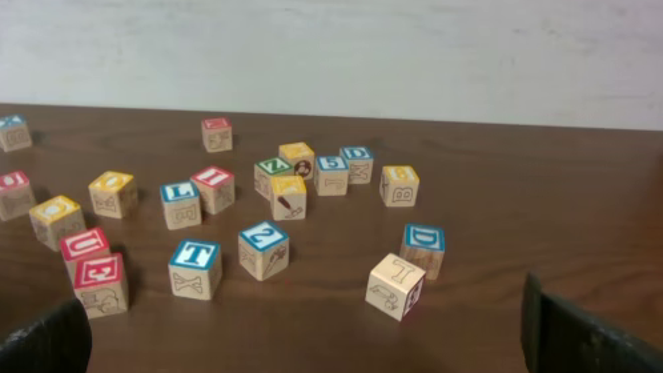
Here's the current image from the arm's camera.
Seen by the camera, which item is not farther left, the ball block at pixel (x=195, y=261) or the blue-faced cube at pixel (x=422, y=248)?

The blue-faced cube

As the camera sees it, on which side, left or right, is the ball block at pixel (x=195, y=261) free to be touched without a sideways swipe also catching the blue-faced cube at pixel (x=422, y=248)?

Left

